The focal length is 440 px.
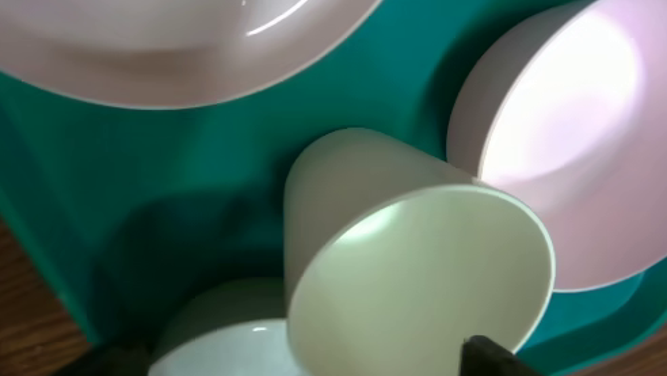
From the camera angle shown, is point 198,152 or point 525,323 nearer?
point 525,323

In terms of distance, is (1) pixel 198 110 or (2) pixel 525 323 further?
(1) pixel 198 110

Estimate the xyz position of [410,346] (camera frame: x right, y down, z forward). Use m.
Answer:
(0.026, 0.054, 0.150)

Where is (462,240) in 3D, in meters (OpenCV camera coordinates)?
(0.045, 0.018, 0.156)

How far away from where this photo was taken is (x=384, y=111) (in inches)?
7.40

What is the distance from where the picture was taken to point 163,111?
0.545 ft

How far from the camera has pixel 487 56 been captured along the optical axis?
18.0 centimetres

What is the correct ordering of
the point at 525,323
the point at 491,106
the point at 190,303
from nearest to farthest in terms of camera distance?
the point at 525,323, the point at 491,106, the point at 190,303

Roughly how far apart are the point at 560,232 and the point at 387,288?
9.5 centimetres

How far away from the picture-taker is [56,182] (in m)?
0.17

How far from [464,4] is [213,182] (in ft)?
0.40

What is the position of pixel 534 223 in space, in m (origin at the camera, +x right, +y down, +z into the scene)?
(0.052, 0.009, 0.117)

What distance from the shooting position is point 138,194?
0.581 feet

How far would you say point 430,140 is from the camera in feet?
0.65

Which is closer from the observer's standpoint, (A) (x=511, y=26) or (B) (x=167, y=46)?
(B) (x=167, y=46)

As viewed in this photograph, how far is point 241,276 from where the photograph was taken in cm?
20.4

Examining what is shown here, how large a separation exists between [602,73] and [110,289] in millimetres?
234

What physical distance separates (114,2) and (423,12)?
0.11 metres

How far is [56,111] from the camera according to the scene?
6.19 inches

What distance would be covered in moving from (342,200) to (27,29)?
4.55 inches

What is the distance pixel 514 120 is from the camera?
0.20 metres

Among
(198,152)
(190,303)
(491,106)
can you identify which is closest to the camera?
(491,106)

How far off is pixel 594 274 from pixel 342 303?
114mm
